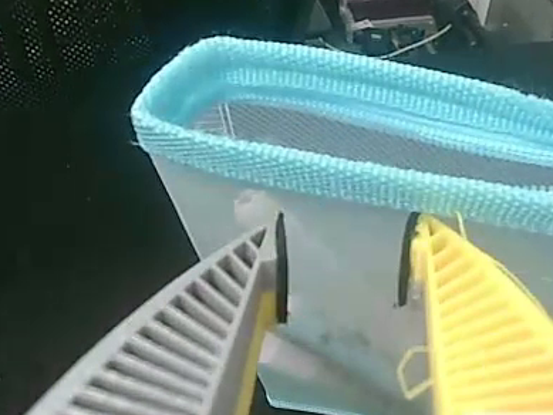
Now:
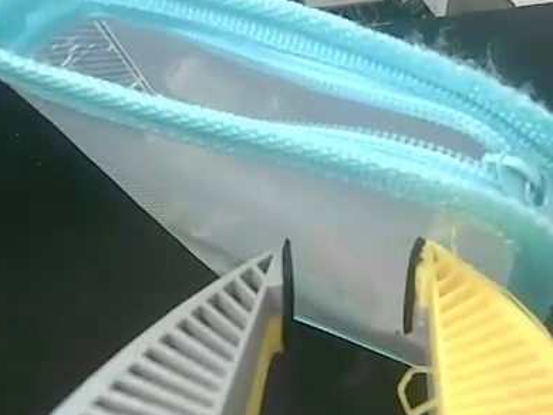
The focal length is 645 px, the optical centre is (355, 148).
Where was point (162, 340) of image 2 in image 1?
on the gripper
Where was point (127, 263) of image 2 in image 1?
hidden
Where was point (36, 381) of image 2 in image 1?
out of view
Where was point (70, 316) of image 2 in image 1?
hidden
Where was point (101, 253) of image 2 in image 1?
hidden
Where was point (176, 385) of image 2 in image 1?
on the gripper
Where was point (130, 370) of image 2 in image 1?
on the gripper
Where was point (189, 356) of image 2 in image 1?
on the gripper
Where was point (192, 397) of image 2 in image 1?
on the gripper
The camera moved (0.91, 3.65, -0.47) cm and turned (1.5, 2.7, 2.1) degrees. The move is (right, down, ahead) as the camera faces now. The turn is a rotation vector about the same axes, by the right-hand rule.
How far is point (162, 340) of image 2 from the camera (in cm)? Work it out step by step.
Match in image 1: it moves with the camera, so can't triangulate
Estimated depth ≈ 10.7 cm
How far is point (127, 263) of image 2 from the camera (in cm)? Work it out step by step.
Match in image 1: hidden, so can't triangulate
Estimated depth ≈ 35.3 cm
